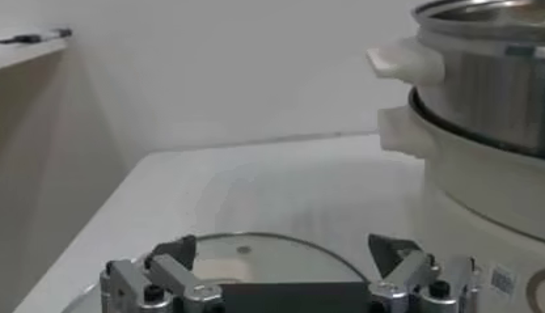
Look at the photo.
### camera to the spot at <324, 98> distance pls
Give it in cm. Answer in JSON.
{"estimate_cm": 69.1}

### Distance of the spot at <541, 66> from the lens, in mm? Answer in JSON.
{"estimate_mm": 229}

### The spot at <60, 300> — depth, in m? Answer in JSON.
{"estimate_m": 0.407}

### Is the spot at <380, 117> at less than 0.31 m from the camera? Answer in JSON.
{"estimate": false}

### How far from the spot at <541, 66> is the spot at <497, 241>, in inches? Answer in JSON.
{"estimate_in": 4.7}

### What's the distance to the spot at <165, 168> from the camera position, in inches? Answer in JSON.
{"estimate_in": 26.3}

